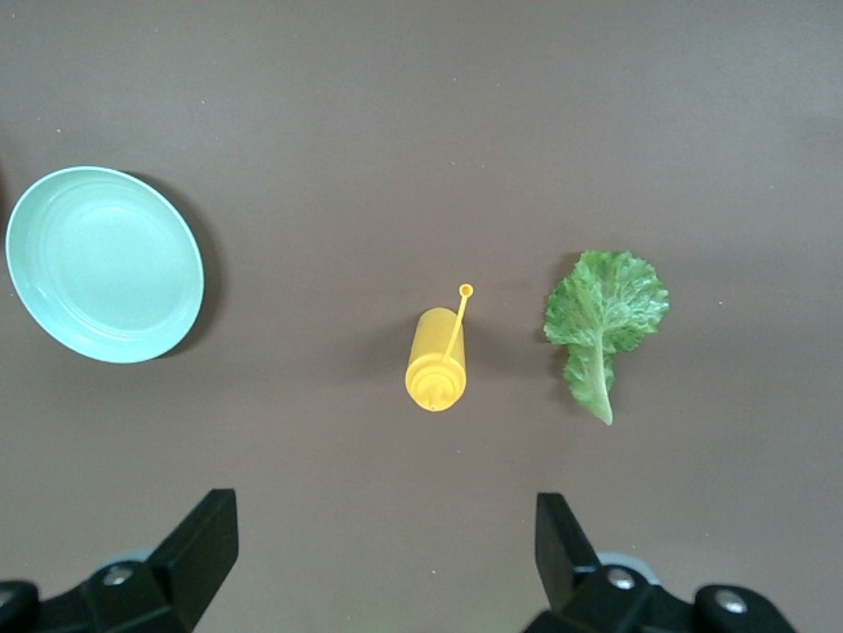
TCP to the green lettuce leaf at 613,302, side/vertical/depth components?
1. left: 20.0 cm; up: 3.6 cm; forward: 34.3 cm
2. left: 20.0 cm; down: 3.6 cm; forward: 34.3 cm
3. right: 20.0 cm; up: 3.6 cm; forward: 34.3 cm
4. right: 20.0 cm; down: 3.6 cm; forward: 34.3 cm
3.
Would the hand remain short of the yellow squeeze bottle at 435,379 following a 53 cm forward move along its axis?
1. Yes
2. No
2.
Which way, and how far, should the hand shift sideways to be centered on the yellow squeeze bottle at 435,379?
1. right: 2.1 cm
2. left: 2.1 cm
1.
